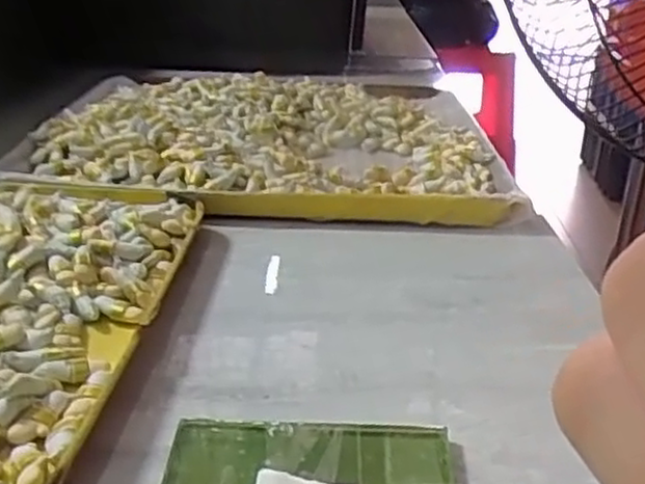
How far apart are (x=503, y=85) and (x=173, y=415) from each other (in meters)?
2.65

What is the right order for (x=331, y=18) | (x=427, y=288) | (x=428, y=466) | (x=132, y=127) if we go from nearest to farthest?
(x=428, y=466) < (x=427, y=288) < (x=132, y=127) < (x=331, y=18)

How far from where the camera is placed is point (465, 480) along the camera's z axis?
18.5 centimetres

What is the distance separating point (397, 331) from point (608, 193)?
8.087 ft

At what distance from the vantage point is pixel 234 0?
0.65 meters

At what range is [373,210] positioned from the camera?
1.094 ft

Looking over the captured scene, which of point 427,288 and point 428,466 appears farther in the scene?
point 427,288

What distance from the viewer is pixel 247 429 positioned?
0.641 feet

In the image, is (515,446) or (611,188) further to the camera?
(611,188)

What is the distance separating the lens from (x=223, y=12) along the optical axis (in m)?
0.67

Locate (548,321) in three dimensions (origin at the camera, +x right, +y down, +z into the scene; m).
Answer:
(0.077, 0.027, 0.261)

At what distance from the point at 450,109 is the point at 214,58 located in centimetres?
25.5

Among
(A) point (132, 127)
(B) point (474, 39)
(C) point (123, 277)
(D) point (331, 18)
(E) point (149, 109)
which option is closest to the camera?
(C) point (123, 277)

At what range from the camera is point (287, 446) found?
0.19m

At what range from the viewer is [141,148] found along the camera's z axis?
37.5 cm

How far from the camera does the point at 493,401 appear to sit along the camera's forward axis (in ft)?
0.72

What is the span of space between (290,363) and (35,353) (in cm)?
7.3

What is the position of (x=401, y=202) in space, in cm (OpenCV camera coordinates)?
(3.4, -1.7, 33.2)

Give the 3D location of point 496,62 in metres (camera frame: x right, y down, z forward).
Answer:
(0.567, -0.583, 2.482)

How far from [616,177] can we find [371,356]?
243.8 cm

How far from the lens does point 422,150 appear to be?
1.386ft

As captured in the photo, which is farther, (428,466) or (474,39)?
(474,39)

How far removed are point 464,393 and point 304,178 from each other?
153mm
